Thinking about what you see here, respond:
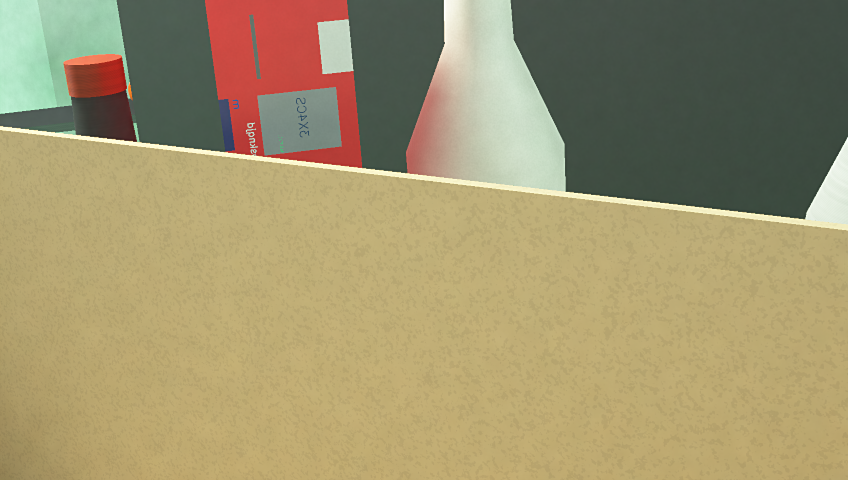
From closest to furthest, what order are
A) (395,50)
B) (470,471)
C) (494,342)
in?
(494,342) → (470,471) → (395,50)

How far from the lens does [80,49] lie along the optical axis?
2.687m

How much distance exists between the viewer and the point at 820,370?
0.997 feet

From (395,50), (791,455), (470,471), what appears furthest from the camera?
(395,50)

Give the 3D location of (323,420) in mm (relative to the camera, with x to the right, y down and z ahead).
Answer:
(-39, 70, 422)

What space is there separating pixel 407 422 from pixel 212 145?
2.396 feet

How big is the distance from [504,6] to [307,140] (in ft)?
0.382

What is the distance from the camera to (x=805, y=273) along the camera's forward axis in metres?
0.297

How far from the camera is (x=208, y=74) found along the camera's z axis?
1.052m

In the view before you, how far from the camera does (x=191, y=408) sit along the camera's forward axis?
1.528 ft

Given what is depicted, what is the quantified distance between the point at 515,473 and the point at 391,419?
5.2 cm

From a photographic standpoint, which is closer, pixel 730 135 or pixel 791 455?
pixel 791 455

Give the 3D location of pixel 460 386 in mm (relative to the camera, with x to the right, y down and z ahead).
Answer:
(13, 51, 378)

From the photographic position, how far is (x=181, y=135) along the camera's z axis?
110.2 cm

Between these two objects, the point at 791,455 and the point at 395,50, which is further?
the point at 395,50

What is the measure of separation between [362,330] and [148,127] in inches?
31.21

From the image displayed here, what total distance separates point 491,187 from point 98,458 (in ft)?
0.900

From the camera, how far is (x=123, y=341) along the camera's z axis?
1.565 ft

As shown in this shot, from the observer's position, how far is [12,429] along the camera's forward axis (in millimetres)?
552

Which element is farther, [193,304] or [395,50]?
[395,50]

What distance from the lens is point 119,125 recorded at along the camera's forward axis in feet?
1.885

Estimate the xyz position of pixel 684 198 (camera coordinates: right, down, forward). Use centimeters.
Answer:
(19.2, -3.1, 80.3)

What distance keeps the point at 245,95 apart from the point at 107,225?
8.5cm
